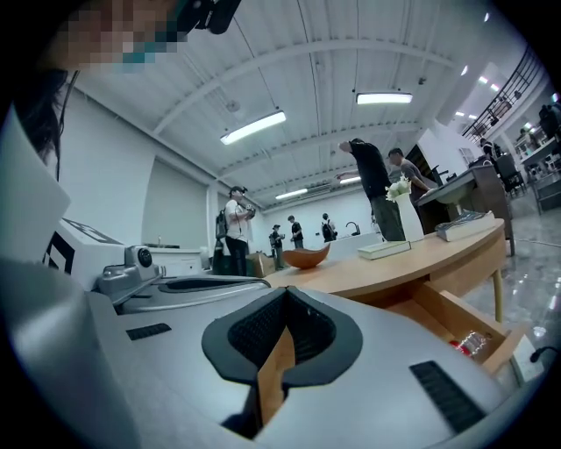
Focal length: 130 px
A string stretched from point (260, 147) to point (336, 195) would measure 3.2 metres.
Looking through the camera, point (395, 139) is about 2.7 metres away.
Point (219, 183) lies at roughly 3.4 metres from the camera.
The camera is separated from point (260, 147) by 2.7 metres.
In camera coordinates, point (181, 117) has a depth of 1.5 metres.
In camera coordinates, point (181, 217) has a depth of 2.2 metres.
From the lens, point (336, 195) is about 4.6 metres away.
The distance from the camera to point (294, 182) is 4.3 metres.
